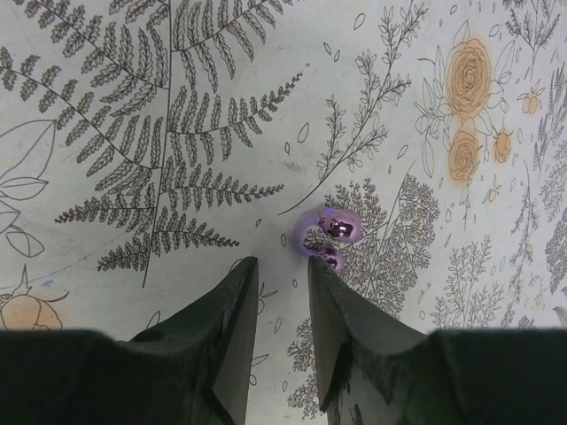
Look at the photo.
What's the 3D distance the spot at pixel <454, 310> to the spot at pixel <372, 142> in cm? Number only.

13.4

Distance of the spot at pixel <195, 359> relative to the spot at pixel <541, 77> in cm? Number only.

27.6

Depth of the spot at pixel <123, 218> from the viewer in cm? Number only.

12.2

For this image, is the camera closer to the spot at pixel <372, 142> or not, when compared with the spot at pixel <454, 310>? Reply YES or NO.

YES.

